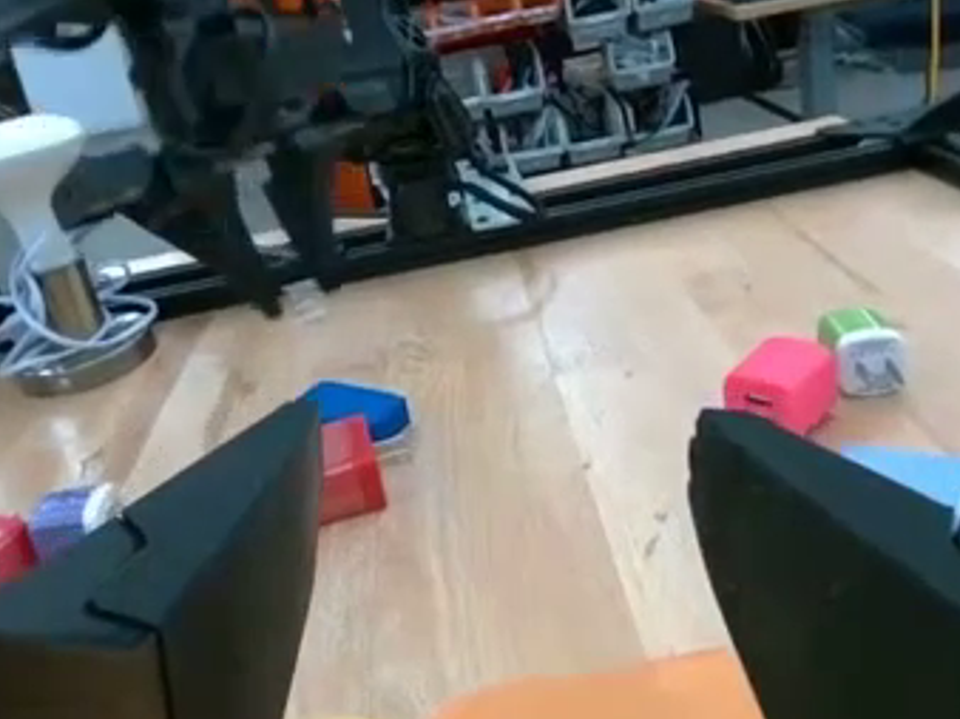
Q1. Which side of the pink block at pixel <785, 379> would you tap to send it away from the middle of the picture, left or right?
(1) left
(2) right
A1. 1

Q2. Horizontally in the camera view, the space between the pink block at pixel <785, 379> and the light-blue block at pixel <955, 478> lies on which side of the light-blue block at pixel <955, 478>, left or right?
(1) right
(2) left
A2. 2

